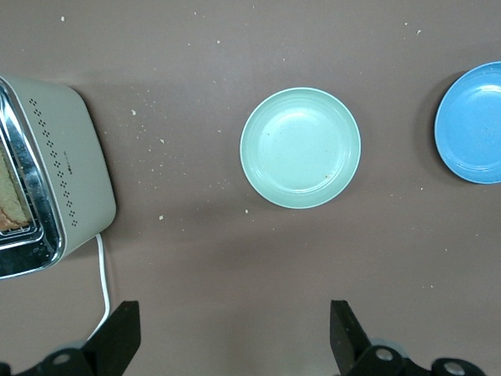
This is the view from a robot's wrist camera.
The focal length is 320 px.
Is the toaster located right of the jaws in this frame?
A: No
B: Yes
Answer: A
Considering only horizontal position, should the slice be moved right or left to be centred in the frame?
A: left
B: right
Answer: B
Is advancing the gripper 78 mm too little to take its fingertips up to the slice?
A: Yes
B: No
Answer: A
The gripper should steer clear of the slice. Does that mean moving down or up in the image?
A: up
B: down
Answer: B
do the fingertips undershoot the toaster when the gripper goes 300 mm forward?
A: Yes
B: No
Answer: B
